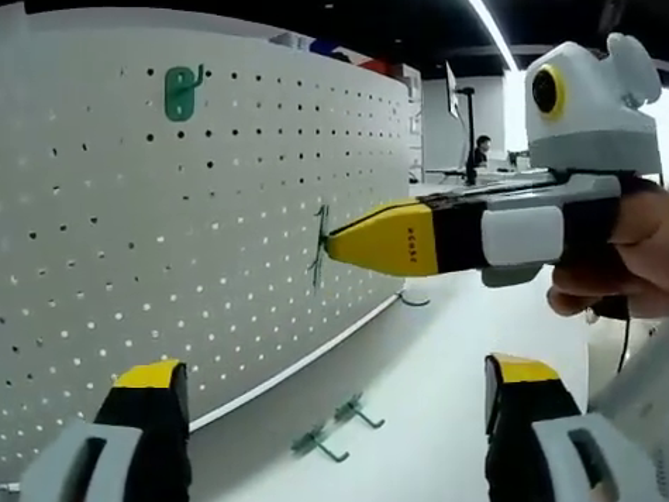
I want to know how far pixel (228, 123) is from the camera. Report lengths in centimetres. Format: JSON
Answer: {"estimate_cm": 22.5}
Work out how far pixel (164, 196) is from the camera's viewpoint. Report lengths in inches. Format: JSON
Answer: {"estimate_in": 7.8}
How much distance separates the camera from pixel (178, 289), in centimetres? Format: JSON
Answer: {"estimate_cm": 22.4}
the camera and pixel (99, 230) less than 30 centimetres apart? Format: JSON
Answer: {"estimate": true}
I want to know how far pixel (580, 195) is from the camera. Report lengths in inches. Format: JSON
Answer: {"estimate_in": 3.3}
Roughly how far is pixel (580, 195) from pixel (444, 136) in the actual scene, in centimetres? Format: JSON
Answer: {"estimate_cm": 506.5}
